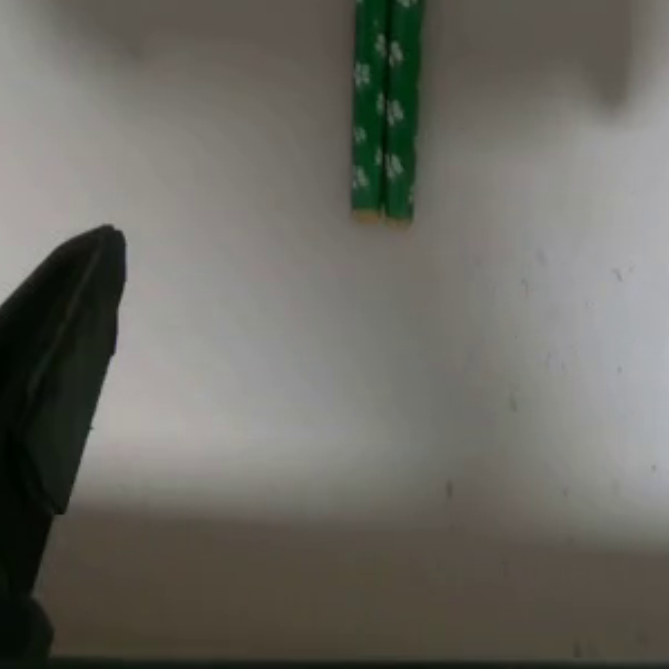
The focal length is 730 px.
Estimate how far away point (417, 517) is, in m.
0.205
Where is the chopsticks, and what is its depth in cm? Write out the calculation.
Location: (390, 36)
Opposite edges: (355, 43), (420, 47)
Apparent size = sqrt((420 - 355)^2 + (47 - 43)^2) = 65 px
True size ≈ 1.3 cm
Distance from the camera = focal length * true size / apparent size = 730 * 1.3 / 65 = 14.6 cm
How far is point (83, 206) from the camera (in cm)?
17.6
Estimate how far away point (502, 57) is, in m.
0.155
